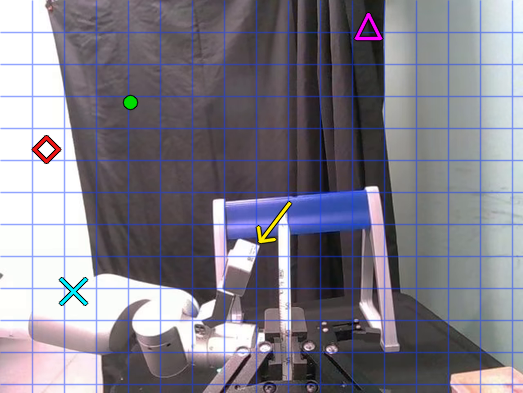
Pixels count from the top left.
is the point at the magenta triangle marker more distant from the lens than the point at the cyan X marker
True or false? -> true
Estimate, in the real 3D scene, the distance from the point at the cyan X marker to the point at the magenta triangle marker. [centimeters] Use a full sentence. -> The point at the cyan X marker and the point at the magenta triangle marker are 104 centimetres apart.
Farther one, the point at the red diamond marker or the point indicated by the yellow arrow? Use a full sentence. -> Of the point at the red diamond marker and the point indicated by the yellow arrow, the one with the larger depth is the point at the red diamond marker.
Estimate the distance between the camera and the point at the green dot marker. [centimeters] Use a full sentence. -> The point at the green dot marker lies at roughly 138 centimetres from the camera.
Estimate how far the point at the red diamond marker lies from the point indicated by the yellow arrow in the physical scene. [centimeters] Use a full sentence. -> The point indicated by the yellow arrow and the point at the red diamond marker are 112 centimetres apart.
